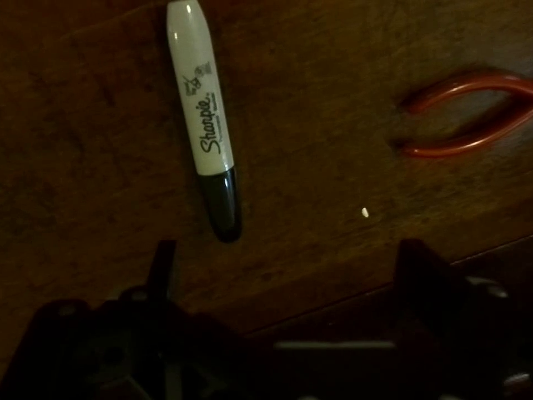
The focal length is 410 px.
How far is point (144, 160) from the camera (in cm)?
23.0
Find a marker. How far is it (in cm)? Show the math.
Location: (204, 106)
Endpoints: (186, 124), (226, 116)
Apparent span = sqrt((226 - 186)^2 + (124 - 116)^2) = 41 px
Actual span: about 2.1 cm
Depth = focal length * actual span / apparent span = 410 * 2.1 / 41 = 21.0 cm
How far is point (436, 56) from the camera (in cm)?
21.9
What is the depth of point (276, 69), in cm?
21.1
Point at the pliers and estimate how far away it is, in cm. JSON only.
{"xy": [483, 84], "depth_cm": 22.5}
